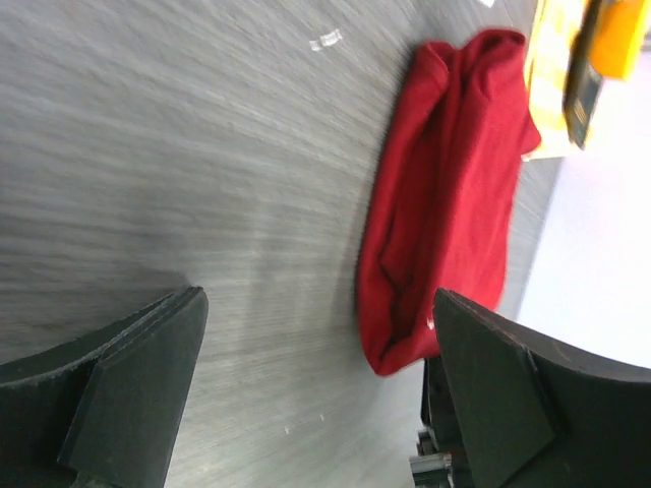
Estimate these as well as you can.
Would the hand remain short of the red cloth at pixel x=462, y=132 following a 20 centimetres forward move along its axis? (Y/N) -> N
In order to align with the red cloth, should the arm translate left or right? -> right
